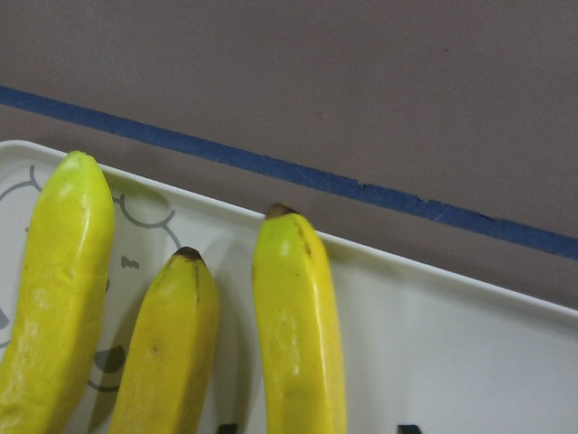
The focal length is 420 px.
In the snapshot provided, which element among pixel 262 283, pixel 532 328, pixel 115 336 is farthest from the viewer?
pixel 115 336

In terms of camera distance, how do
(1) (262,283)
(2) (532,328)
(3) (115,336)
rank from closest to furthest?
1. (1) (262,283)
2. (2) (532,328)
3. (3) (115,336)

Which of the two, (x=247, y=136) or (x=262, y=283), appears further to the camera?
(x=247, y=136)

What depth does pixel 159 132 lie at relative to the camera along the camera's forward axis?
0.23 meters

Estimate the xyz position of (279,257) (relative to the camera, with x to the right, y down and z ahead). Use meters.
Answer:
(-0.004, 0.015, 0.170)

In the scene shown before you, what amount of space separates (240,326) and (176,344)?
0.134ft

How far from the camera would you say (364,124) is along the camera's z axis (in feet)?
0.71

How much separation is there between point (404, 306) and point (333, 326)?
5.0 cm

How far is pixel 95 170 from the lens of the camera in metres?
0.20

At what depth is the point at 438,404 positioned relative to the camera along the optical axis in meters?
0.20

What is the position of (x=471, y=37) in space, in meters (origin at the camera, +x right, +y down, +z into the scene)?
(0.093, -0.093, 0.214)

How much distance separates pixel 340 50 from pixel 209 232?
0.12m

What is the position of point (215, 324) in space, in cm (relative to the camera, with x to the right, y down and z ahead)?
(-3.4, 4.8, 19.1)

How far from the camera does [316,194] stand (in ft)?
0.70

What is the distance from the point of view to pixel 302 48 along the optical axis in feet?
0.73

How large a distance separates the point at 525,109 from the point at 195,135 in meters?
0.17

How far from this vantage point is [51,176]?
19.9 cm

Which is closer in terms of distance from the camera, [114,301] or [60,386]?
[60,386]

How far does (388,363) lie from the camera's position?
0.20 meters

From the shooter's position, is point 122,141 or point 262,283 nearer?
point 262,283

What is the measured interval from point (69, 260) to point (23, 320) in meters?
0.03

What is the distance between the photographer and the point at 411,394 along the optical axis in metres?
0.20

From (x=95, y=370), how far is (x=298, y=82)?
0.600 ft
